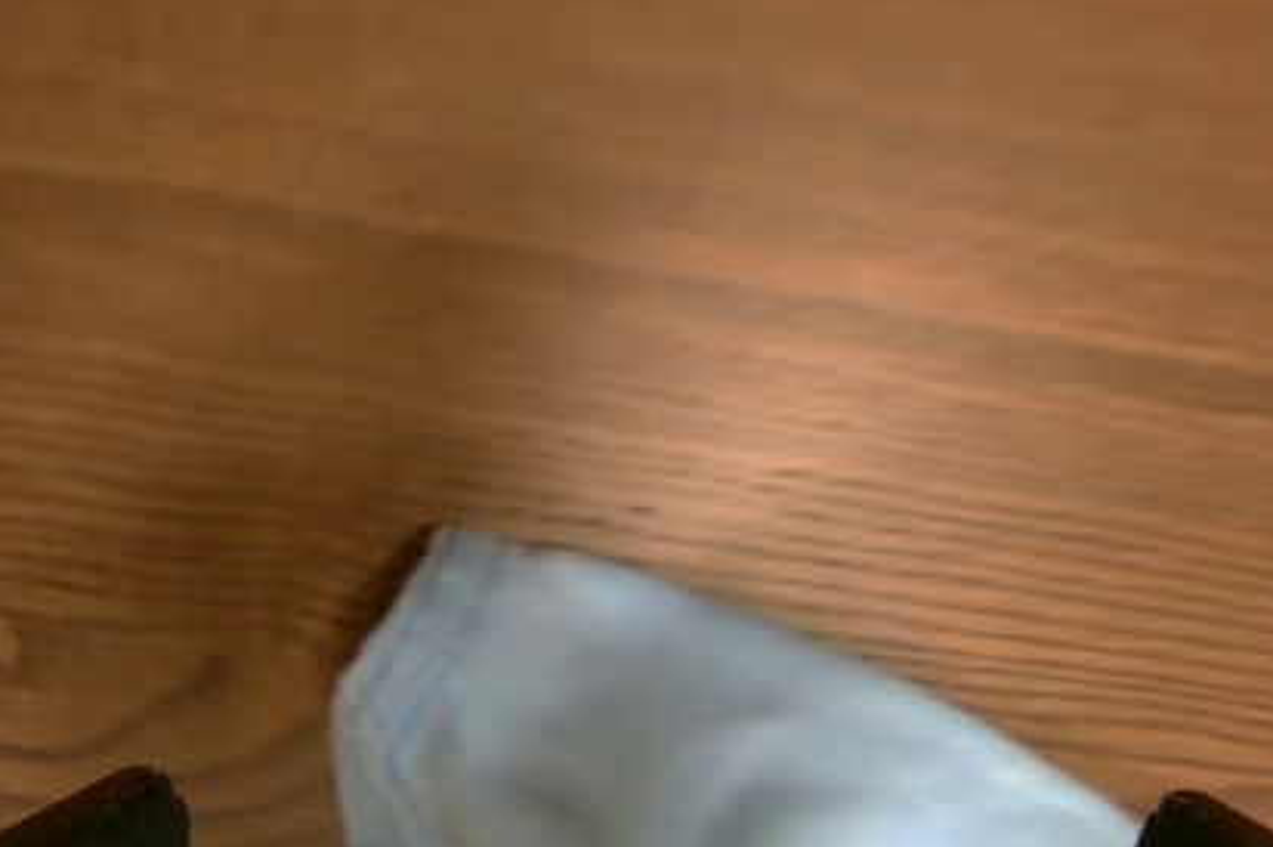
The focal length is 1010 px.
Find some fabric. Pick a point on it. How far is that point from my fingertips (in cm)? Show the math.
Where the fingertips would meet: pixel (657, 828), depth ≈ 9.5 cm
Fabric: pixel (696, 829), depth ≈ 21.4 cm
Forward = object depth - fingertip depth = 21.4 - 9.5 = 11.9 cm
Right of the fingertips ≈ 0.7 cm
Down from the fingertips ≈ 4.2 cm
Total distance = √(forward² + right² + down²) = √(11.9² + 0.7² + 4.2²) = 12.6 cm
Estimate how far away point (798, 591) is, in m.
0.22
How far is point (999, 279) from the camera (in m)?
0.22
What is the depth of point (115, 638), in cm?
19.9
